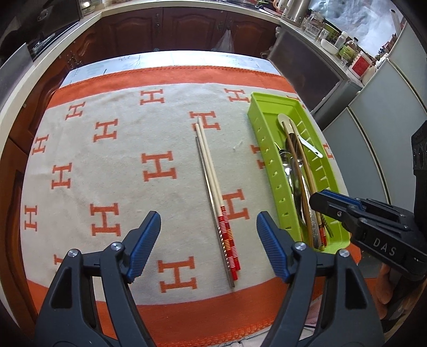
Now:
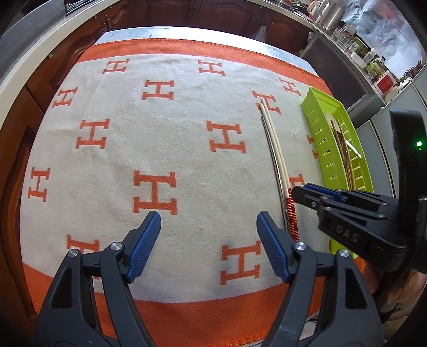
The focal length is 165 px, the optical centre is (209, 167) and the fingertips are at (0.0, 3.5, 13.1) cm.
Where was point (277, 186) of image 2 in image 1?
[210, 205]
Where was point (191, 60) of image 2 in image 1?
[134, 93]
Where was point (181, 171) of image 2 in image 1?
[122, 201]
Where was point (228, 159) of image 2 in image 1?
[159, 186]
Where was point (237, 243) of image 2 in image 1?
[170, 258]
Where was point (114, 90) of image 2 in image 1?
[74, 135]
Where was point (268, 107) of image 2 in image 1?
[204, 126]
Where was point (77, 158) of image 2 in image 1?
[54, 197]
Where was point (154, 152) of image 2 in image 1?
[102, 187]
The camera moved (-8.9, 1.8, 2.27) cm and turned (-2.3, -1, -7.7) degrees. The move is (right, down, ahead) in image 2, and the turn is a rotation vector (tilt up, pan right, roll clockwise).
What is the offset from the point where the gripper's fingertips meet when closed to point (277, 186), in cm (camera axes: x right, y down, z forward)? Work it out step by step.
In image 1: (210, 205)
Lens distortion: too large to triangulate
Depth ≈ 19.6 cm
Right of the camera ≈ 8.8 cm
Down from the camera ≈ 2.4 cm
Offset = (right, down, depth) − fingertips = (8.8, 2.4, 19.6) − (0.0, 3.5, 13.1) = (8.8, -1.1, 6.5) cm
If I closed now, would that point be between the fingertips? no
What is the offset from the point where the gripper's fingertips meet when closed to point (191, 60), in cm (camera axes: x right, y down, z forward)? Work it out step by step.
In image 1: (134, 93)
Lens distortion: too large to triangulate
Depth ≈ 25.4 cm
Right of the camera ≈ -3.3 cm
Down from the camera ≈ -19.6 cm
Offset = (right, down, depth) − fingertips = (-3.3, -19.6, 25.4) − (0.0, 3.5, 13.1) = (-3.3, -23.1, 12.3) cm
If I closed now, would that point be between the fingertips? no
